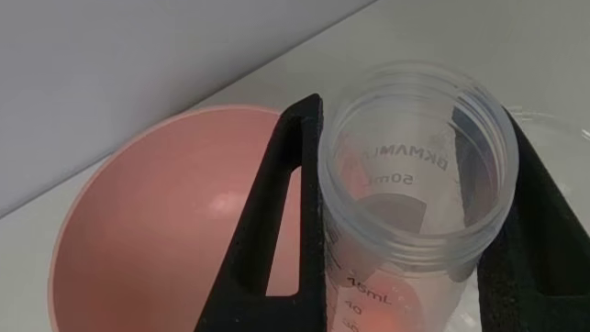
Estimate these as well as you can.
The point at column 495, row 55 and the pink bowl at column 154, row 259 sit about 24.6 centimetres from each other.
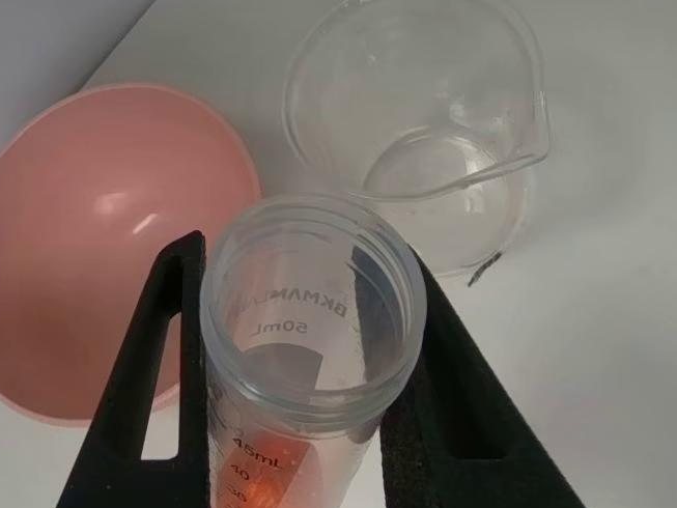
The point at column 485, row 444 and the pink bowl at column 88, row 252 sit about 28.4 centimetres from each other.
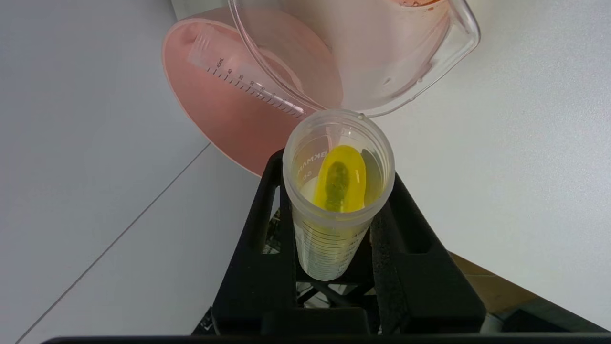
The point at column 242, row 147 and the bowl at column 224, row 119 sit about 3.1 centimetres from each other.
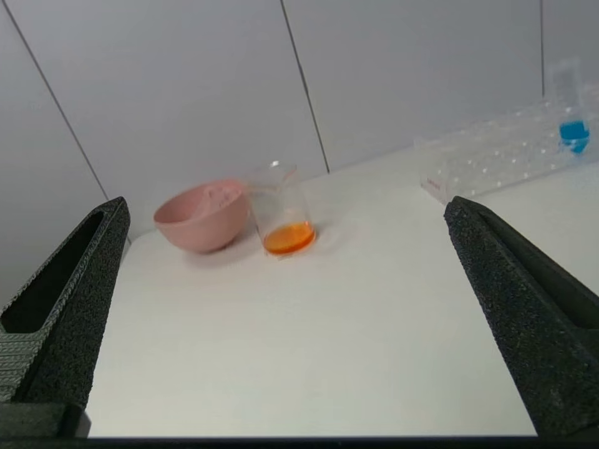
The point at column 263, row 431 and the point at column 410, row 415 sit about 11.1 centimetres from each other.
